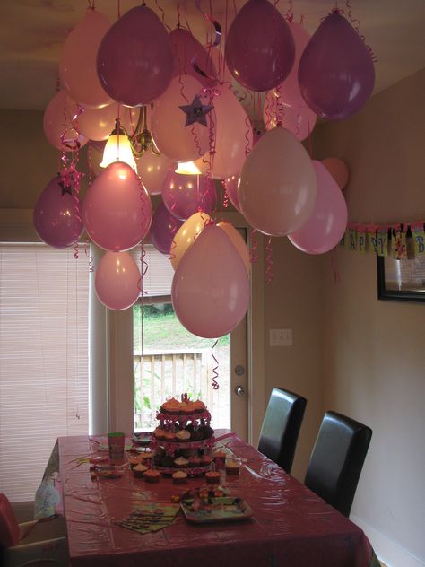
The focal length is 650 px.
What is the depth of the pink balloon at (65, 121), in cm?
240.6
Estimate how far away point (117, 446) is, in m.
2.75
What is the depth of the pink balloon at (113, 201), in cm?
200.2
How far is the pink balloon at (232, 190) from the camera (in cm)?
222.3
